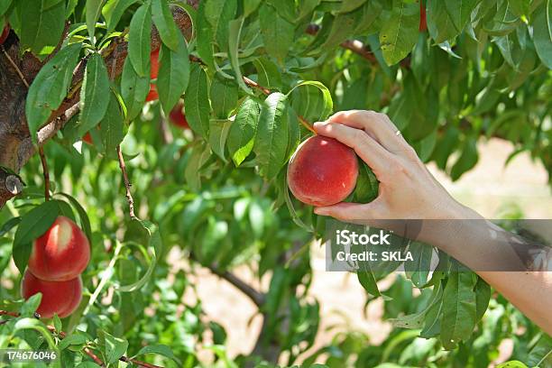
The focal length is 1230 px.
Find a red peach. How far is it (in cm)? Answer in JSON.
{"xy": [322, 171], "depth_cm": 130.6}
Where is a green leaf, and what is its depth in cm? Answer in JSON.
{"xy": [50, 87], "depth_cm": 118.9}
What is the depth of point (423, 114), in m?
1.857
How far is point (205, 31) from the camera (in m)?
1.168
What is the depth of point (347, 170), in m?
1.320
